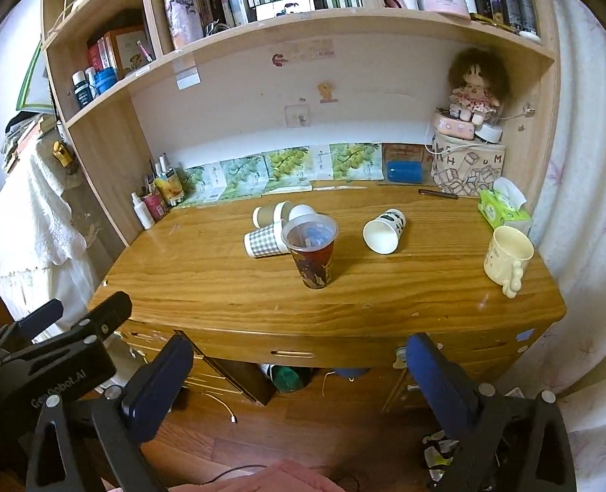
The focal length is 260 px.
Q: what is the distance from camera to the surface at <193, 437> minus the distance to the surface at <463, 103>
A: 33.9 cm.
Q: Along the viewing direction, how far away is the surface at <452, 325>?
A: 34.5 cm.
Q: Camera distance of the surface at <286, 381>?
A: 89.3 cm.
